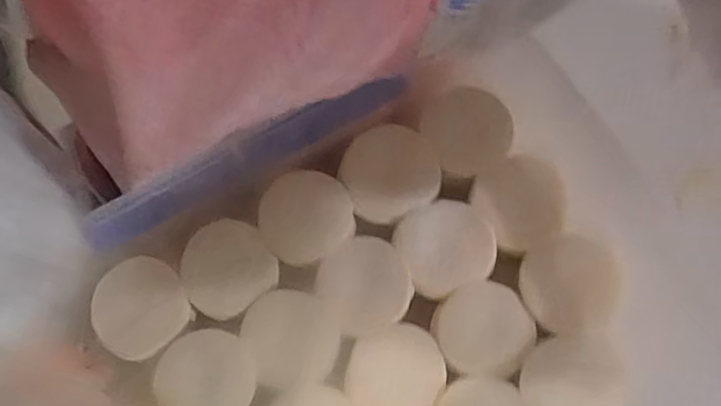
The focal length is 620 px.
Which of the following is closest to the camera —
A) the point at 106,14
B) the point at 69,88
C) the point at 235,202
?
the point at 106,14

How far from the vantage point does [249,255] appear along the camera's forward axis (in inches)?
17.46

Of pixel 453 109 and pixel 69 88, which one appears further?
pixel 453 109

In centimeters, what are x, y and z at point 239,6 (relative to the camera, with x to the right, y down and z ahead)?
(-4.7, -7.6, 23.9)

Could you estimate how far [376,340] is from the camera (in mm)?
427

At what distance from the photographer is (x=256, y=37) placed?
256 mm

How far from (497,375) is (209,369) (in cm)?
19.6

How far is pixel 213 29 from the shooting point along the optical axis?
24.9 centimetres

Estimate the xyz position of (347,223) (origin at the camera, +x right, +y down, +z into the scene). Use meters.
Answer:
(-0.009, 0.015, 0.446)

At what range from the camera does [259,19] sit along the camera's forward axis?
24.8 cm

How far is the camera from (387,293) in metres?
0.435

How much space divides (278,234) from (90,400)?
0.162 meters

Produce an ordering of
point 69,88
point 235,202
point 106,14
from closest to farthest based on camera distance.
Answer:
1. point 106,14
2. point 69,88
3. point 235,202

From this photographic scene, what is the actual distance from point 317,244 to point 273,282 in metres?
0.042

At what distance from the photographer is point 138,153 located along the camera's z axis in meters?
0.324

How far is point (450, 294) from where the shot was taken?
434mm

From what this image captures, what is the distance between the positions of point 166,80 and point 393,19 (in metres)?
0.104

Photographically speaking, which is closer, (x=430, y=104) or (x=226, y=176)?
(x=226, y=176)

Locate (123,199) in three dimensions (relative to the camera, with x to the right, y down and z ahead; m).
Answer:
(-0.145, -0.002, 0.378)

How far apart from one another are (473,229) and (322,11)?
0.773 feet

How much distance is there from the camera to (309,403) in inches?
16.35

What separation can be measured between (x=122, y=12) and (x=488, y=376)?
0.320 meters
